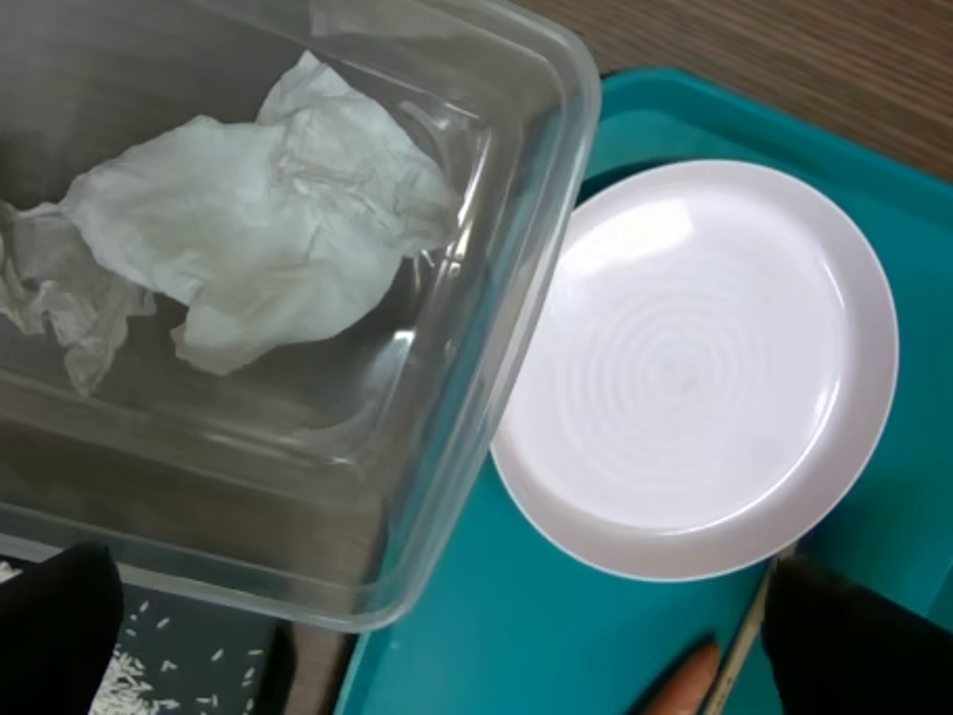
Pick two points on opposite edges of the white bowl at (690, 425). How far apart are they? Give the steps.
True span ≈ 18.6 cm
Edge pixels: (638, 577), (779, 175)
Apparent span = √((779 − 638)² + (577 − 175)²) = 426 px
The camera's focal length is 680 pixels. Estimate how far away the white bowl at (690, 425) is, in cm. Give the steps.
Depth = focal length × true span ÷ apparent span = 680 × 18.6 ÷ 426 = 29.7 cm
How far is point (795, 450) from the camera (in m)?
0.32
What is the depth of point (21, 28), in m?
0.25
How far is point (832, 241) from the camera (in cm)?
29.1
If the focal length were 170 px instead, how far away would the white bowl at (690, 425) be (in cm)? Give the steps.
Depth = focal length × true span ÷ apparent span = 170 × 18.6 ÷ 426 = 7.4 cm
